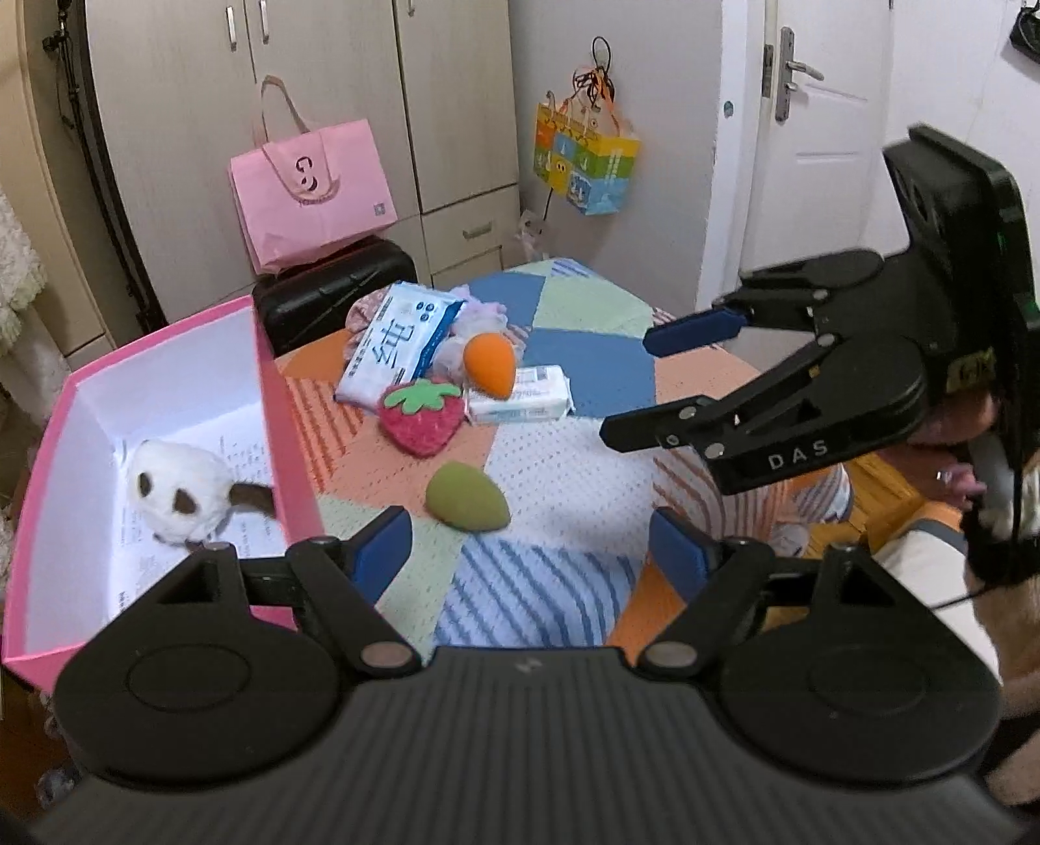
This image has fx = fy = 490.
Operator: If the arm must stay on the far side of the white plush toy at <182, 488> from the green egg-shaped sponge, which side of the white plush toy should it be on, right or left? Format: JSON
Robot: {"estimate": "left"}
Operator: Suppose the green egg-shaped sponge was accidentally set down in the white plush toy's spot. To return it, should it go right or left in this view? Format: JSON
Robot: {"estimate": "right"}
Operator: To spot the black suitcase at <301, 306> near the end of an edge-to-edge sweep of the photo, should the sweep begin at the right or left edge? Format: JSON
Robot: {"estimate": "right"}
Operator: Seen through the front of a slide of this image, which side holds the pink box at <203, 383>, right or left? Format: JSON
Robot: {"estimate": "left"}
